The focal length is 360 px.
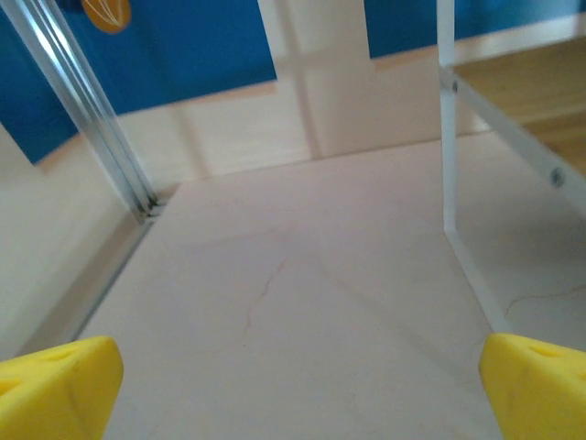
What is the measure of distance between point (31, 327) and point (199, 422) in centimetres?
25.9

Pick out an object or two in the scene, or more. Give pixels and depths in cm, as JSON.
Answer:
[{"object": "white shelf leg", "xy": [448, 120], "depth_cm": 29.1}]

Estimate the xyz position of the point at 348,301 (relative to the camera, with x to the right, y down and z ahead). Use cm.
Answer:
(4.9, 7.2, 32.0)

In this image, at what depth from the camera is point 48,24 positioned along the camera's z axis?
1.442 ft

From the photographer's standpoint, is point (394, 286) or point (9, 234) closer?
point (394, 286)

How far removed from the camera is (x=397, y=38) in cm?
44.1

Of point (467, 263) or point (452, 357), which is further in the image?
point (467, 263)

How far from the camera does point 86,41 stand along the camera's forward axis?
0.472 meters

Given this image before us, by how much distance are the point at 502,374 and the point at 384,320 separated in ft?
0.711

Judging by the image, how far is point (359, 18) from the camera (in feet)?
1.413

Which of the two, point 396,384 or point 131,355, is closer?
point 396,384

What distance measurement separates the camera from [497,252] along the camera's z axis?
0.323 meters

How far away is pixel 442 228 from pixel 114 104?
0.474 metres

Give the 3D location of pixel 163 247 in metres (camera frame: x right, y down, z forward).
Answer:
(-0.165, 0.035, 0.457)

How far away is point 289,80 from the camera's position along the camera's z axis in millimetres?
482

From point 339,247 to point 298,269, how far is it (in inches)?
1.94

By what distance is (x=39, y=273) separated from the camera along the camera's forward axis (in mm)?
413

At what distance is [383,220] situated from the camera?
39.9 centimetres
